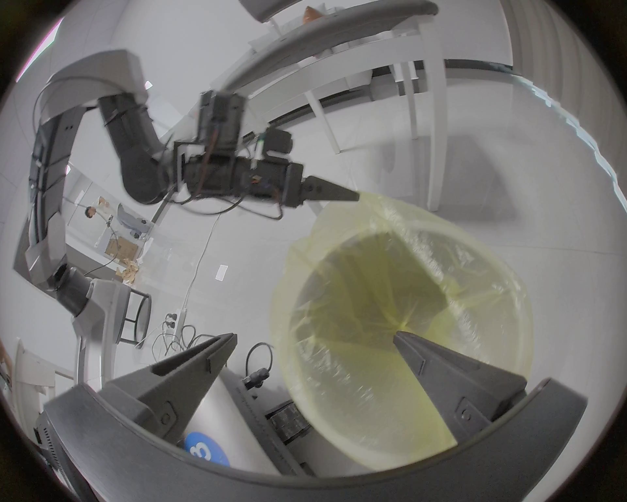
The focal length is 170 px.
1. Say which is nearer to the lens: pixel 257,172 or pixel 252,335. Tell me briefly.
Pixel 257,172 is in front.
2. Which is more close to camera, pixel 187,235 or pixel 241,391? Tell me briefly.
That's pixel 241,391.
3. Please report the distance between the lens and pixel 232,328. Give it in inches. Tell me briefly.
That's 20 inches.
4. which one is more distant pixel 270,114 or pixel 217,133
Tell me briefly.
Pixel 270,114 is more distant.
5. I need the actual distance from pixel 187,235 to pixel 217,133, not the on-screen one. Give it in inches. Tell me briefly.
About 50 inches apart.
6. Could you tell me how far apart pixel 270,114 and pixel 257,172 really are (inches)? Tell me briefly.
Just about 51 inches.
